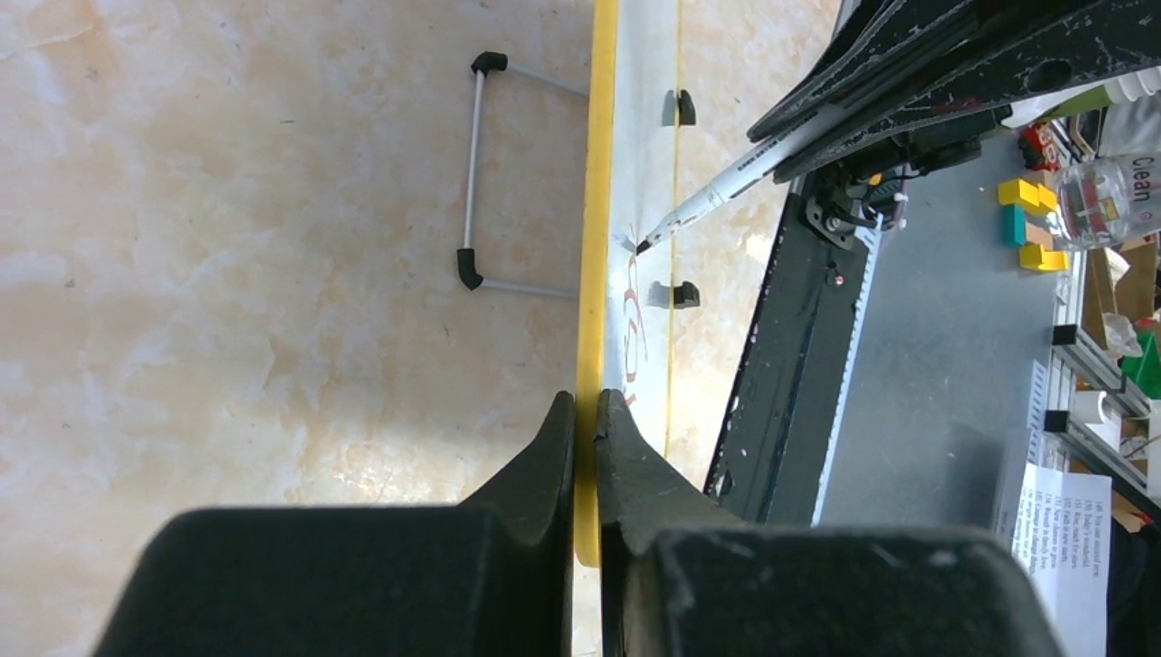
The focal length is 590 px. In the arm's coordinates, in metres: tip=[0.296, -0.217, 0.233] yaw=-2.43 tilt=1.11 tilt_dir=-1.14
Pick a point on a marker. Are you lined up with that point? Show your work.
Marker: pixel (756, 164)
Where the gripper would land if lowered straight down: (401, 416)
Gap right in the picture ≈ 0.066 m
Gap up in the picture ≈ 0.081 m
Picture right, in the arm's axes = (cos(yaw), sin(yaw)) = (cos(-2.43), sin(-2.43)) = (-0.757, -0.653)
Picture up, in the arm's axes = (-sin(yaw), cos(yaw)) = (0.653, -0.757)
Move = gap right · picture right + gap up · picture up = 0.066 · (-0.757, -0.653) + 0.081 · (0.653, -0.757) = (0.003, -0.104) m
Goal = tip + move = (0.296, -0.217) + (0.003, -0.104) = (0.299, -0.321) m
Distance to move = √(0.003² + (-0.104)²) = 0.104 m
Lined up (within 0.02 m)? 0.104 ≥ 0.02, so no
